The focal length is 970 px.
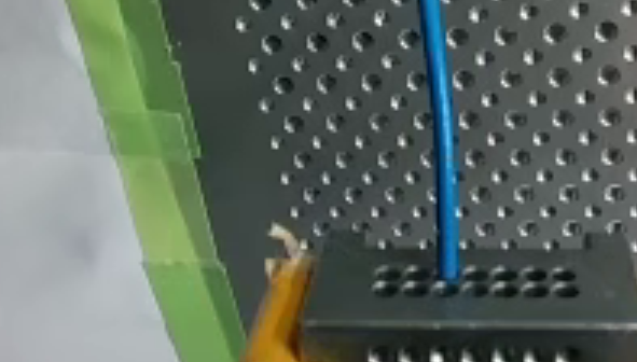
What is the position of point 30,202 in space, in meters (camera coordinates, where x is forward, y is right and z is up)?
(0.519, -0.143, -0.010)

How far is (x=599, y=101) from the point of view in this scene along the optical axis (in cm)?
38.8

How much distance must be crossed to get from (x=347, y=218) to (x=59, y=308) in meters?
0.189

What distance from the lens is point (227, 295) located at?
0.517 m

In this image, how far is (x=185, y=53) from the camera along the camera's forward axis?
0.431 meters

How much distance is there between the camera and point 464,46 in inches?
15.41

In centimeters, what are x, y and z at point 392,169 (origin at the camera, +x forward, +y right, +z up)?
(43.9, 3.3, 0.5)

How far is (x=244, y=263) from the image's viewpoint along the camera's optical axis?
1.639 ft

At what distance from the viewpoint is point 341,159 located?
1.464 ft

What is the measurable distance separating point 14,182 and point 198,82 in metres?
0.131

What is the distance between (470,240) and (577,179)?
63mm

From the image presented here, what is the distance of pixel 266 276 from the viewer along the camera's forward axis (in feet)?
1.623

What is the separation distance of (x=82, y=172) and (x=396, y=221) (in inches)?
6.11

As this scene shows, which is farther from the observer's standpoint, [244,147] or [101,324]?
[101,324]

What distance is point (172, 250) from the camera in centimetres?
50.7

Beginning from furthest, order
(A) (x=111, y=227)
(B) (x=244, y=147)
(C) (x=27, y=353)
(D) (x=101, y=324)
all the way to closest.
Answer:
(C) (x=27, y=353) > (D) (x=101, y=324) > (A) (x=111, y=227) > (B) (x=244, y=147)

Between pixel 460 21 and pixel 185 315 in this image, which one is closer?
pixel 460 21

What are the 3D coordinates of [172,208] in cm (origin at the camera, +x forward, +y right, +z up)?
(49.0, -7.0, -1.3)

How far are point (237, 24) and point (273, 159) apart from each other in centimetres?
6.9

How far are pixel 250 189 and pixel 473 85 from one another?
0.412 feet

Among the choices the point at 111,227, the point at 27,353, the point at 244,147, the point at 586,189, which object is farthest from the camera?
the point at 27,353

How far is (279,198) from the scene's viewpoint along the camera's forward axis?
1.534 feet
